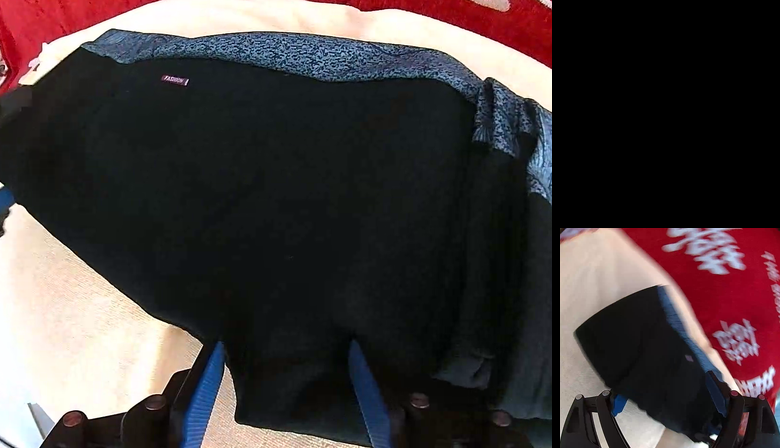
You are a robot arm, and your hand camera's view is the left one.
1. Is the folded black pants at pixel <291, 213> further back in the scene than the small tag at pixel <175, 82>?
nope
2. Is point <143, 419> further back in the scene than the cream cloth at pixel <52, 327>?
nope
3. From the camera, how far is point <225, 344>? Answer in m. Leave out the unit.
0.125
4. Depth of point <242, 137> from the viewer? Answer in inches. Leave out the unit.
6.2
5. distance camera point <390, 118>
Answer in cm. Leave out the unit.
13.8
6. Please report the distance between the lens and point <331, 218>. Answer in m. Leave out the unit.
0.131
